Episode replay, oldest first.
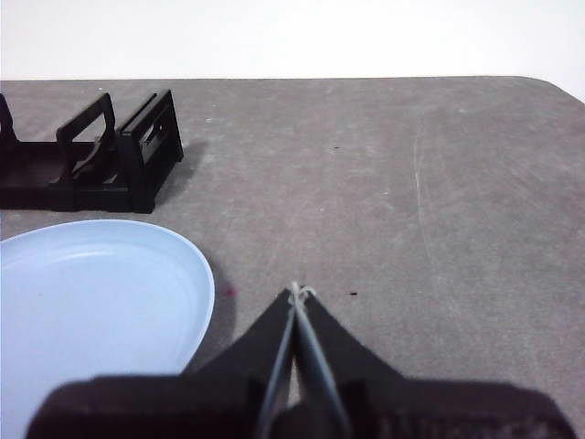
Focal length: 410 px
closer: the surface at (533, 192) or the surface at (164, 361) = The surface at (164, 361)
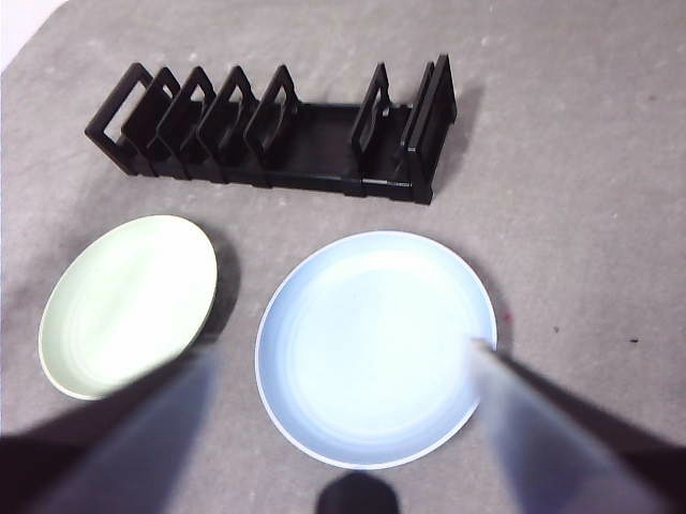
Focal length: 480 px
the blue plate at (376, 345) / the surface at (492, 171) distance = 20.1cm
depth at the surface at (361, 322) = 42.5cm
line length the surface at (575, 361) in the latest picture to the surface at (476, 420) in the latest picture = 8.5cm
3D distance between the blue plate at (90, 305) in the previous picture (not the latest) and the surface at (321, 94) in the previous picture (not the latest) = 47.7cm
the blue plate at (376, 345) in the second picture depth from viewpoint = 41.1cm
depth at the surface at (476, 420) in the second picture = 36.1cm
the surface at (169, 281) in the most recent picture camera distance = 51.3cm
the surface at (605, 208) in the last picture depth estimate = 41.1cm
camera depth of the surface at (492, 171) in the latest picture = 46.4cm
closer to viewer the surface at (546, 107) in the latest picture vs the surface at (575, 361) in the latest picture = The surface at (575, 361) in the latest picture
